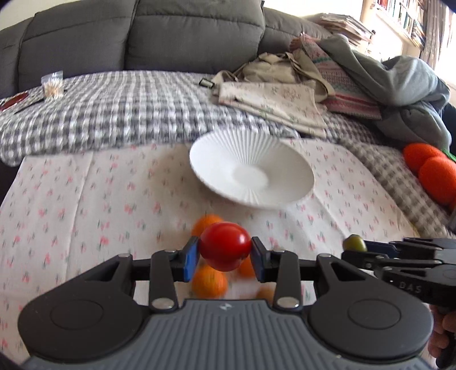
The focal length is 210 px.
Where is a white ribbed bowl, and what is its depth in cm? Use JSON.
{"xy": [247, 167], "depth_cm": 39.6}
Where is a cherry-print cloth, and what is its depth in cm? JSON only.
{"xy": [75, 211], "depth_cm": 25.9}
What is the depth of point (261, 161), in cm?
40.5
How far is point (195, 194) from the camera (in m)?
0.325
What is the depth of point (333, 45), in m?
0.591
